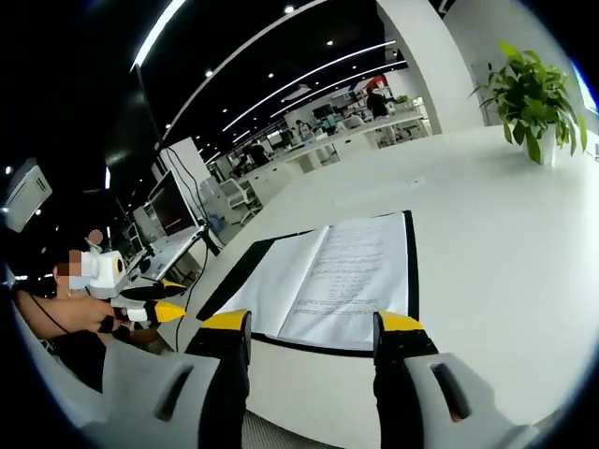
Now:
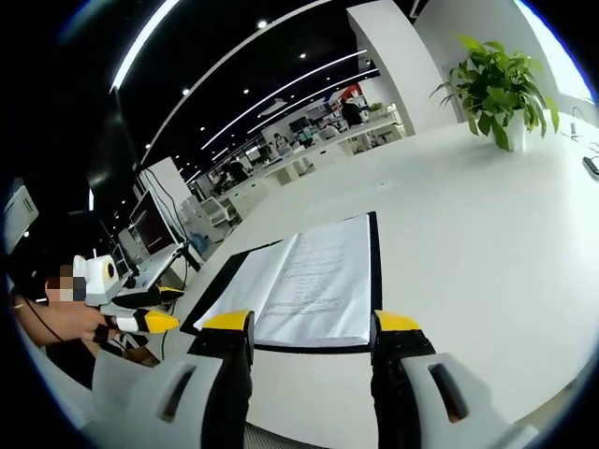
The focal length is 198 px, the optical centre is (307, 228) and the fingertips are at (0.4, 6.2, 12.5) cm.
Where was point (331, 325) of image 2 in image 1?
[370, 327]
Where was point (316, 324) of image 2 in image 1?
[353, 325]
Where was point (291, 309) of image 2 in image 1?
[325, 307]
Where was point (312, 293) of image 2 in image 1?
[347, 292]
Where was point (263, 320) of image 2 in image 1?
[292, 317]
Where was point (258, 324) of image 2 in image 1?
[287, 321]
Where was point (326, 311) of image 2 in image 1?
[363, 312]
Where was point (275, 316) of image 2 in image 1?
[307, 314]
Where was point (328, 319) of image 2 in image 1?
[366, 321]
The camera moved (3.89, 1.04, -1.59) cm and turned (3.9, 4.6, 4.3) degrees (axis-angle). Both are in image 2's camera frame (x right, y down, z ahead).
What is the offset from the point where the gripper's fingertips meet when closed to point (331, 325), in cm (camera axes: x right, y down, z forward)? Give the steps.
In image 1: (370, 327)
Lens distortion: too large to triangulate
Depth by eye ≈ 22.5 cm
Right of the camera ≈ 3.0 cm
Down from the camera ≈ 12.0 cm
Offset = (right, down, depth) − fingertips = (3.0, 12.0, 22.5) − (0.4, 6.2, 12.5) = (2.6, 5.8, 10.0) cm
Would closing now pinch that exact spot? no
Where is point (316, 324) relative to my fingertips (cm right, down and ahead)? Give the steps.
In image 1: (353, 325)
Lens distortion: too large to triangulate
Depth by eye ≈ 23.8 cm
Right of the camera ≈ 1.2 cm
Down from the camera ≈ 12.5 cm
Offset = (right, down, depth) − fingertips = (1.2, 12.5, 23.8) − (0.4, 6.2, 12.5) = (0.8, 6.3, 11.3) cm
Would closing now pinch that exact spot? no
